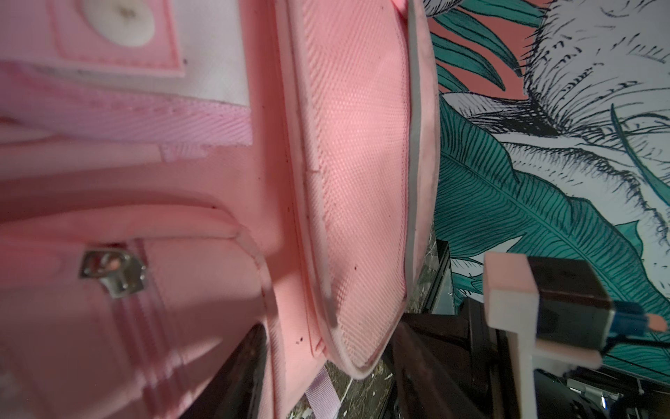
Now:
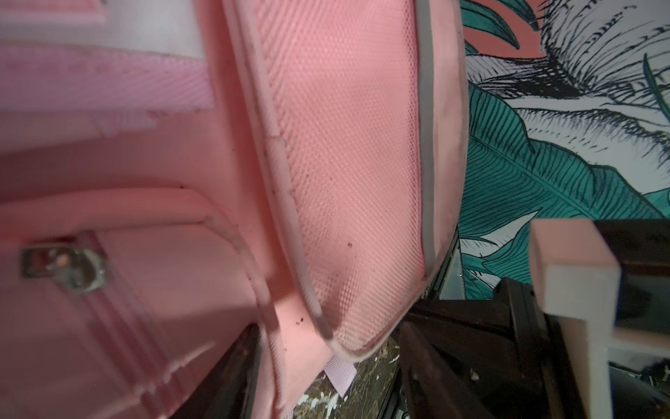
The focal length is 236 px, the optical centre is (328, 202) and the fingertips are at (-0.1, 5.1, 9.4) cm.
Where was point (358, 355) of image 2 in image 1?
[361, 371]
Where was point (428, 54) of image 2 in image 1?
[417, 110]
